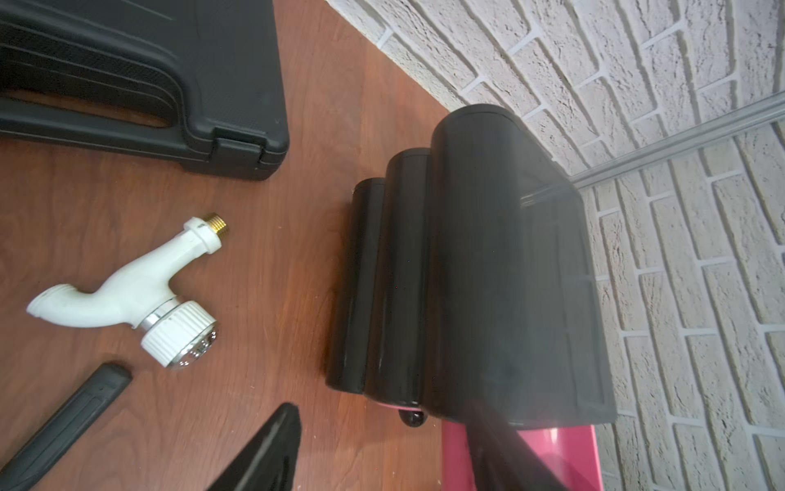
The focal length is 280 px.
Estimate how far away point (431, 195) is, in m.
0.210
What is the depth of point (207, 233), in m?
0.201
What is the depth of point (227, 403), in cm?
20.9
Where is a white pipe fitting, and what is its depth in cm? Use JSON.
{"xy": [135, 299], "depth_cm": 17.1}
